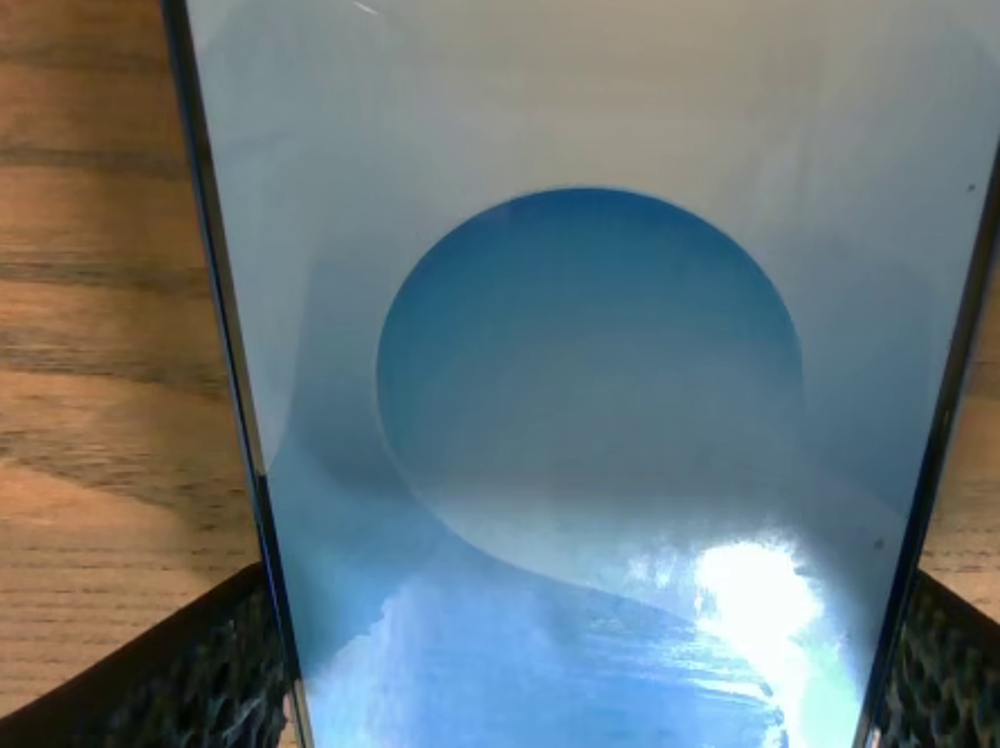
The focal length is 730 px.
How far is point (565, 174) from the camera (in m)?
0.07
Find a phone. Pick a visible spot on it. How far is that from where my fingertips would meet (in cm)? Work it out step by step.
Where the fingertips would meet: at (585, 607), depth ≈ 9.5 cm
Phone: at (603, 176), depth ≈ 6.6 cm
Forward = object depth − fingertip depth = 6.6 − 9.5 = -2.9 cm
Right of the fingertips ≈ 0.2 cm
Down from the fingertips ≈ -4.9 cm
Straight-line distance = √(forward² + right² + down²) = √((-2.9)² + 0.2² + (-4.9)²) = 5.7 cm
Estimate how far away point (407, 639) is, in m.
0.09
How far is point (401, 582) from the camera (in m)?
0.08
